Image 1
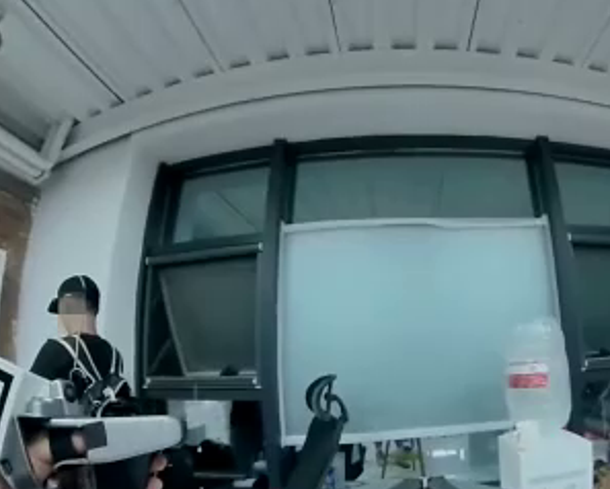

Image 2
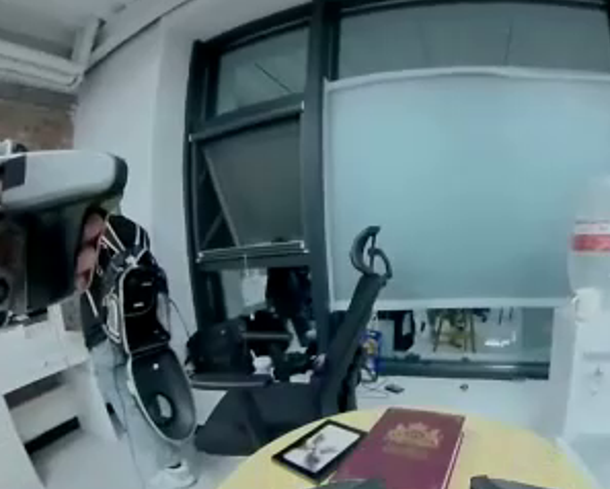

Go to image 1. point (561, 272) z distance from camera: 1.30 metres
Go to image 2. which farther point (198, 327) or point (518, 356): point (198, 327)
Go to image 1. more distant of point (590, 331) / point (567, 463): point (590, 331)
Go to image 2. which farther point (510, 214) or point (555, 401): point (510, 214)
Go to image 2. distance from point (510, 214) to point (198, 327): 2.01 metres
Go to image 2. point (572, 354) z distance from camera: 0.67 metres
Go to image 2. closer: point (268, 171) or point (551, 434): point (551, 434)
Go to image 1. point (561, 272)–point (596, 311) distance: 0.44 metres
